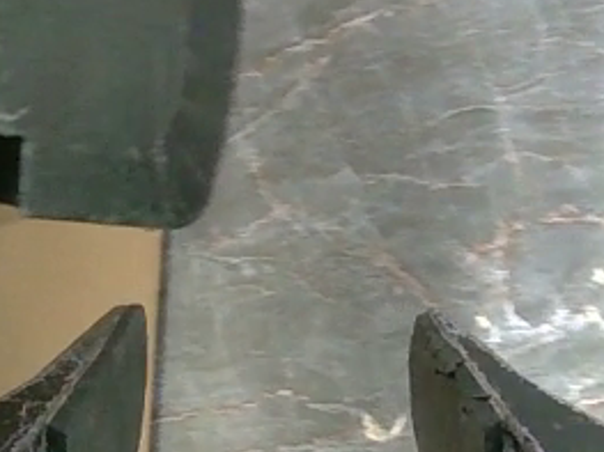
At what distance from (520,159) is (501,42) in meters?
0.030

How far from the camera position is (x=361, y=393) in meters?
0.246

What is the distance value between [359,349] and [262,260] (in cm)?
3.7

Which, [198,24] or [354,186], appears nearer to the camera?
[198,24]

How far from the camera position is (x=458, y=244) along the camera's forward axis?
23.5cm

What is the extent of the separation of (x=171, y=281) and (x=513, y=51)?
4.53 inches

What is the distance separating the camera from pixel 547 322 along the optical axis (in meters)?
0.229

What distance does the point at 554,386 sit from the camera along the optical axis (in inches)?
9.01

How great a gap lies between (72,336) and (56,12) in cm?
11.9

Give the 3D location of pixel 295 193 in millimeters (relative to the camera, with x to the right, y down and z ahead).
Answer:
(-2, -9, 249)

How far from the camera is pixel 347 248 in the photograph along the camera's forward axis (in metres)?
0.245

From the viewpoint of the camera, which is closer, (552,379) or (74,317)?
(74,317)

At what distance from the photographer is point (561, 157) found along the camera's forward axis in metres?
0.226

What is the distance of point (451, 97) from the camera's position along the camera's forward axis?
0.768ft

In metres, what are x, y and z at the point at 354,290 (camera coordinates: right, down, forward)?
(0.014, 0.017, 0.245)

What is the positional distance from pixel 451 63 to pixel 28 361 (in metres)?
0.128

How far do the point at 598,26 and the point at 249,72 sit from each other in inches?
3.67

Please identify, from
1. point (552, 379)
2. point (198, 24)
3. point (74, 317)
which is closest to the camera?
point (198, 24)

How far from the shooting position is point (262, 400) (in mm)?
255

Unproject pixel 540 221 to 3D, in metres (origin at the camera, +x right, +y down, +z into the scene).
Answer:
(0.060, -0.001, 0.228)

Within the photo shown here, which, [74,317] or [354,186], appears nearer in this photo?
[74,317]

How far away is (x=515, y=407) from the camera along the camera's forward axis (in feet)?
0.330

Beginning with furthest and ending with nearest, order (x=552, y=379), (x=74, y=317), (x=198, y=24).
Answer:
1. (x=552, y=379)
2. (x=74, y=317)
3. (x=198, y=24)
